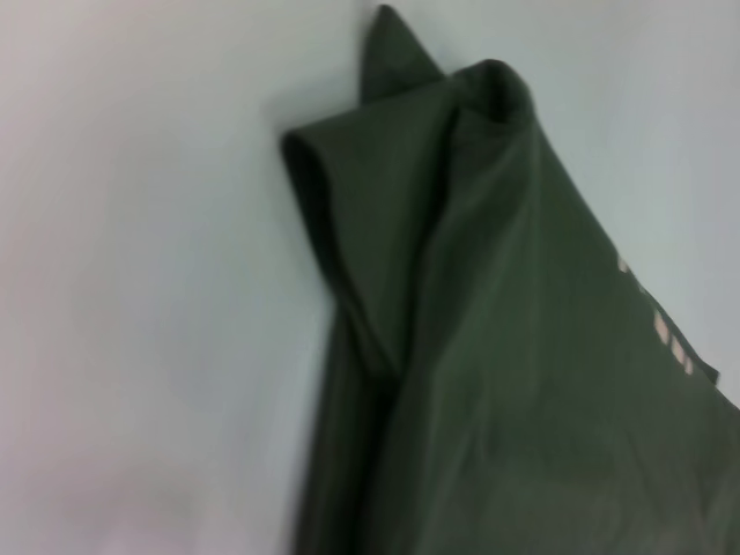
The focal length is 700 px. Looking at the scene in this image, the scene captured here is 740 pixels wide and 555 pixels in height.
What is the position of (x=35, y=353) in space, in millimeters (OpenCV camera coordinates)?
(-72, 16, 157)

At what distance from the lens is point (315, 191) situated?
0.23 metres

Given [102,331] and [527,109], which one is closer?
[102,331]

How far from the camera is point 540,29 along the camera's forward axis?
398 mm

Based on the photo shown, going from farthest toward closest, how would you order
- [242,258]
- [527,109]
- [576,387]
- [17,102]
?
[576,387] > [527,109] > [242,258] > [17,102]

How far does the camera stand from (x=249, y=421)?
203 mm

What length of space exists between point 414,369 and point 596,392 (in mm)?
192

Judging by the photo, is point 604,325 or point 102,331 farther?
point 604,325

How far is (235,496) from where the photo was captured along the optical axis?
197mm

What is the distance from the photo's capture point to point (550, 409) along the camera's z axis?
13.42 inches

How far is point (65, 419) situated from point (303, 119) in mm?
121

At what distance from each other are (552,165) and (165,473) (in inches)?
10.43

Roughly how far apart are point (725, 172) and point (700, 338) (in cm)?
24.8

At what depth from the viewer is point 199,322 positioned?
192mm

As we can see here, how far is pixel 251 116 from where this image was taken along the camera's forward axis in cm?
21.5

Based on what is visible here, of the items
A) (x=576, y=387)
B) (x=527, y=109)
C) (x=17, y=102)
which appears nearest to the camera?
(x=17, y=102)

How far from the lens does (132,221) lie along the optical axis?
17.9 centimetres

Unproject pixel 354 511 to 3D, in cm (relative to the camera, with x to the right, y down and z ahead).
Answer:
(-0.3, 7.4, 22.6)

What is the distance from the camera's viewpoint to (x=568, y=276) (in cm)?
37.5

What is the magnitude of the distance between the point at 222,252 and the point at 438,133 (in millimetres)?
113

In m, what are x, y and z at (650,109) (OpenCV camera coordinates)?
(0.227, -0.136, 0.560)

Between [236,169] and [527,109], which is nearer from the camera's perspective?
[236,169]

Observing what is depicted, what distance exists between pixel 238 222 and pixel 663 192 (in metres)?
0.46
